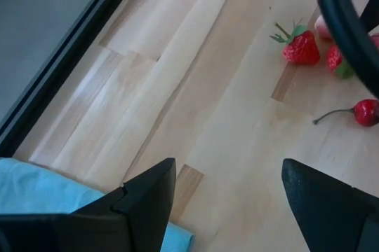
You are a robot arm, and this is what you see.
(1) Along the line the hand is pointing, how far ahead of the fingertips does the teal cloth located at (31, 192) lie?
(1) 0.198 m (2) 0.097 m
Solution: 2
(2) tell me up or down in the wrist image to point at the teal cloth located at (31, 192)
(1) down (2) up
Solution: 1
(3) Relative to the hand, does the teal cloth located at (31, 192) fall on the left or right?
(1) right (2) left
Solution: 2
